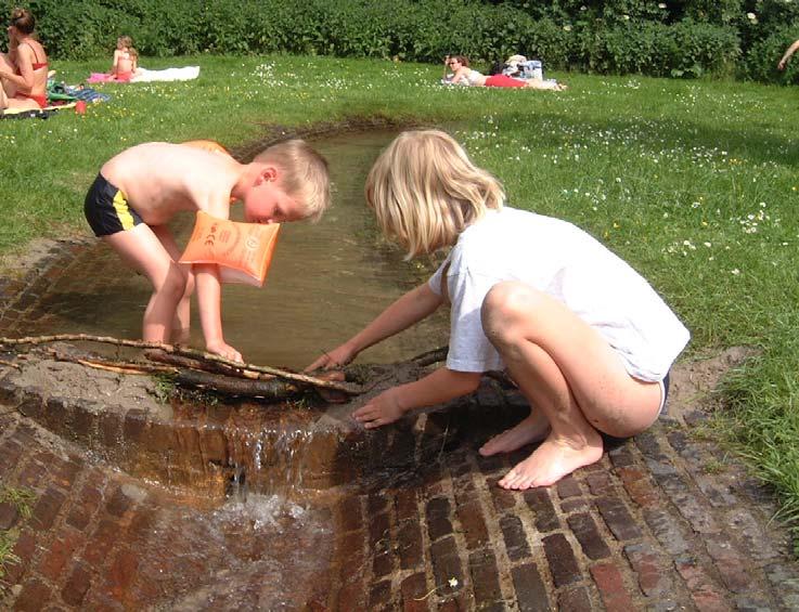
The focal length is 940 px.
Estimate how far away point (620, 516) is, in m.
3.195
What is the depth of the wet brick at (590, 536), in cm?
311.9
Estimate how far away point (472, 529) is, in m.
3.348
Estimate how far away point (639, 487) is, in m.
3.371
